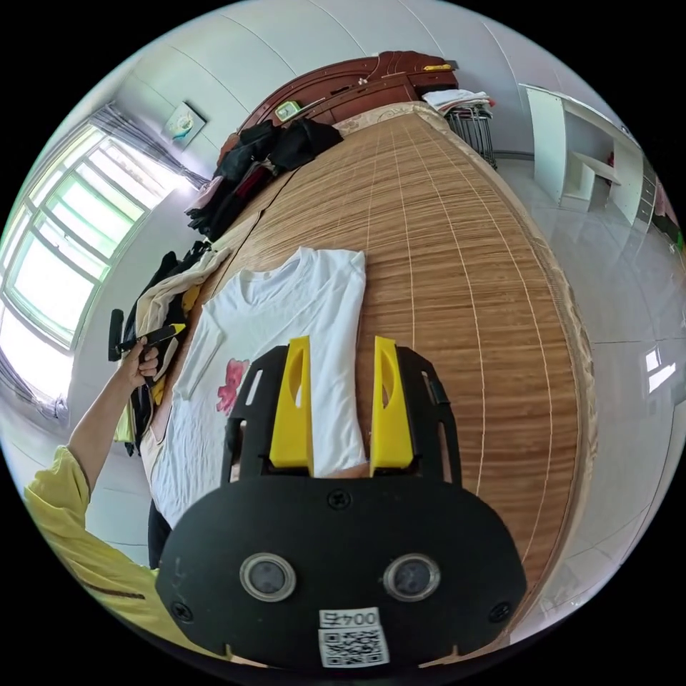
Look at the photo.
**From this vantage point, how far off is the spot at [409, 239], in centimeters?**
25 centimeters, roughly.

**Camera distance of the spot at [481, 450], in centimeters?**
Roughly 13 centimeters from the viewpoint.

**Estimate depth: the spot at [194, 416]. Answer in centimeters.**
About 32 centimeters from the camera.

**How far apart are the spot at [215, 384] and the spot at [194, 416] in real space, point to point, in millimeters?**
Somewhere around 94 millimeters.

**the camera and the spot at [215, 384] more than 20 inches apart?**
no

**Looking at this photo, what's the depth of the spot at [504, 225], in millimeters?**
181 millimeters from the camera.

